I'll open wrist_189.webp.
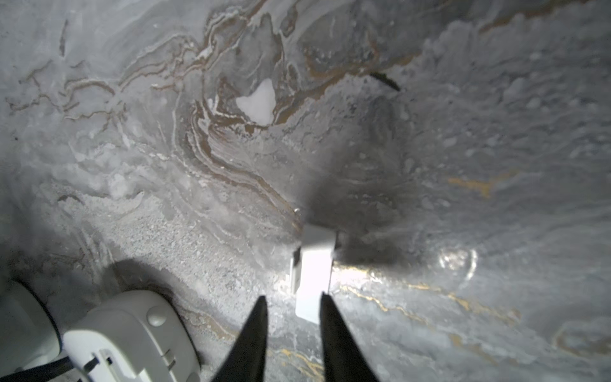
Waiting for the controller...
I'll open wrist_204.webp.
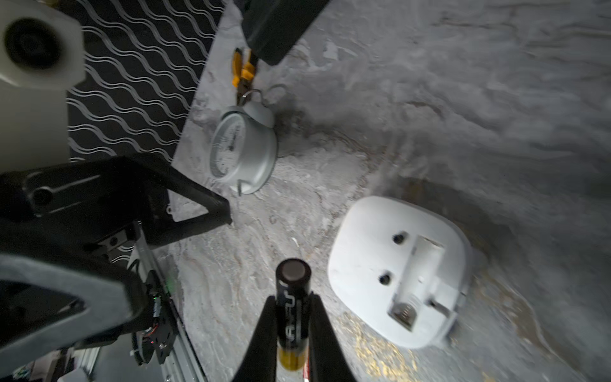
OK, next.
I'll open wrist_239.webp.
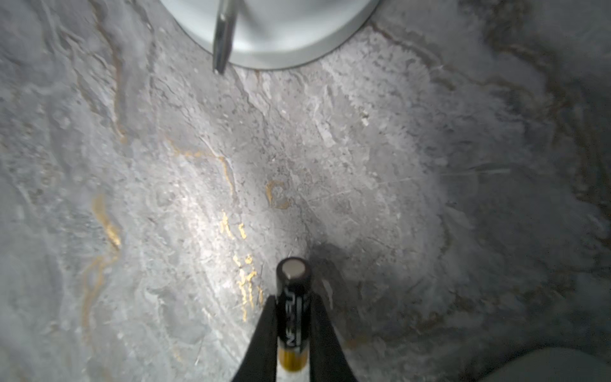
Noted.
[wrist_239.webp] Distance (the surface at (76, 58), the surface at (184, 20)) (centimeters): 6
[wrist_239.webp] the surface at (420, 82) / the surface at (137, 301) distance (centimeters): 17
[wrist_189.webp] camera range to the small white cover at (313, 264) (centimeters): 12
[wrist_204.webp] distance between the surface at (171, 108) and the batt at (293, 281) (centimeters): 73
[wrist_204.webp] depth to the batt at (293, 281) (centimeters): 7
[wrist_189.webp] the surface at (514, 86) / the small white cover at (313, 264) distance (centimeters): 11
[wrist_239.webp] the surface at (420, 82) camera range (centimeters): 10
